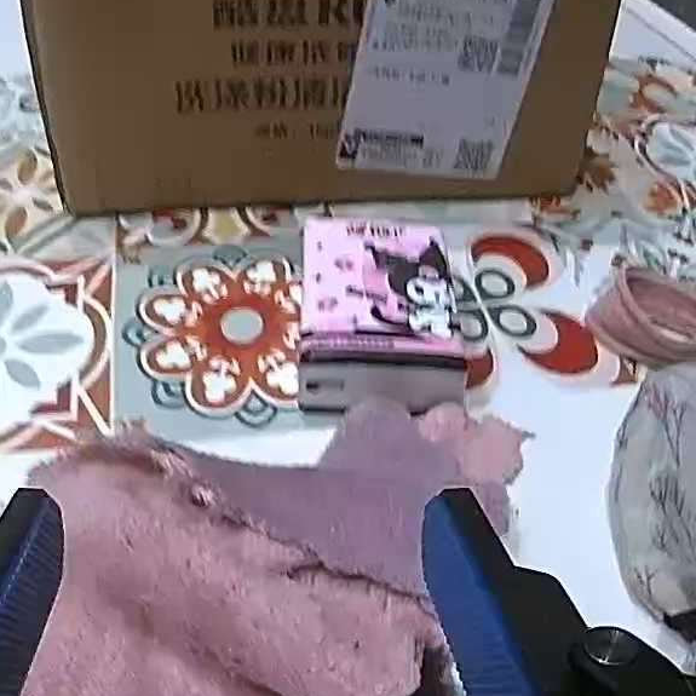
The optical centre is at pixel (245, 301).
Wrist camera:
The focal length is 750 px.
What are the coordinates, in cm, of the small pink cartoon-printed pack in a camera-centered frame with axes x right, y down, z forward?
(4.2, 0.4, 22.0)
